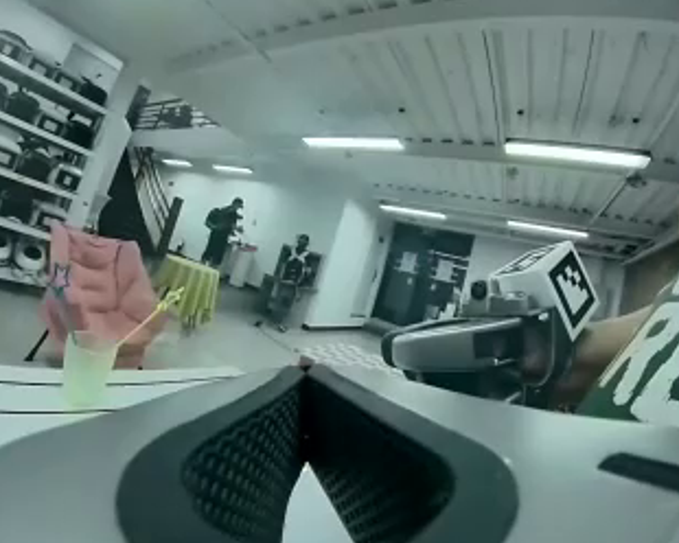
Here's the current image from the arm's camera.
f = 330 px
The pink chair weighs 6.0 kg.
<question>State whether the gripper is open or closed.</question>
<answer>The gripper is closed, with its fingertips touching.</answer>
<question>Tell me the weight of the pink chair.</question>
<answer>The pink chair weighs 6.0 kg.</answer>
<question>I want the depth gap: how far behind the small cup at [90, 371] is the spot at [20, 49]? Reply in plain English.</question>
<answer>In this image, the spot at [20, 49] is behind the small cup at [90, 371] by roughly 1.18 metres.</answer>
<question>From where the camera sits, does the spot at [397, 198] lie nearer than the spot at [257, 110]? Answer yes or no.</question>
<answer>no</answer>
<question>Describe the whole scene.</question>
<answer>The camera looks past two dark gripper fingers across a large room with white walls, a corrugated ceiling and strip lights. A cup with decorated stirrers or straws sits on a white surface at the left, with a pink padded chair, a table with a yellow cloth and loaded shelves beyond it. At the right, an arm reaches in beside a handheld device bearing a black-and-white marker, and there are people further back.</answer>
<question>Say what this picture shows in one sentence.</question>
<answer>A gripper's-eye view of a bright indoor workshop space with a drink on a white table, a pink chair, shelves of equipment and people in the background.</answer>
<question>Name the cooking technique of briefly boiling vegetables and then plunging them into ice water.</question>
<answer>Blanching</answer>
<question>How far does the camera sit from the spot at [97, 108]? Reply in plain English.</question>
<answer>Measured from the camera, the spot at [97, 108] is 2.32 metres away.</answer>
